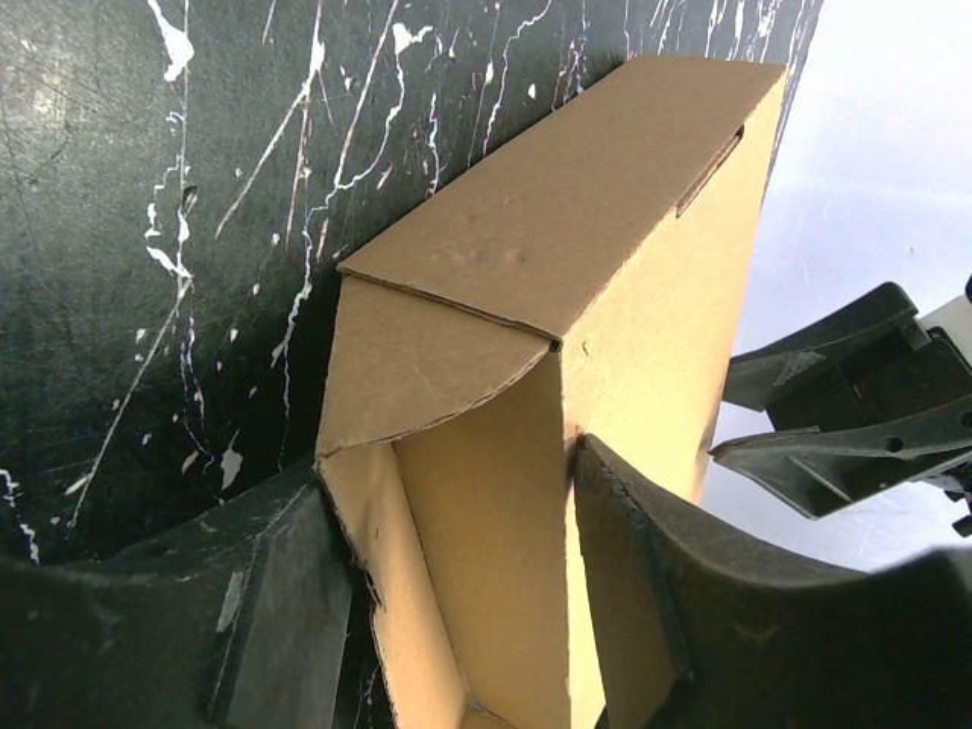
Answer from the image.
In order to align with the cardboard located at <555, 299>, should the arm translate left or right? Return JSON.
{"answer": "right"}

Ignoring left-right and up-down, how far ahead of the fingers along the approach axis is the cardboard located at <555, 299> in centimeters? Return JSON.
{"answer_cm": 0.6}

